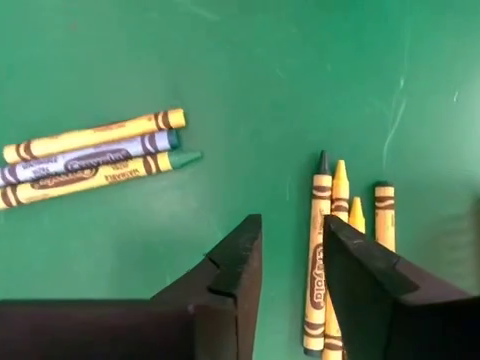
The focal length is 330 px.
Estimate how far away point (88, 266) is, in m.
0.144
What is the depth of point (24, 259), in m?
0.142
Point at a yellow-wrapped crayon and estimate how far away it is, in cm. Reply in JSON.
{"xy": [322, 180], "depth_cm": 15.0}
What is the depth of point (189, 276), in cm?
6.6
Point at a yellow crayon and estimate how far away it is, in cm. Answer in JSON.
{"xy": [37, 148], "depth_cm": 14.2}
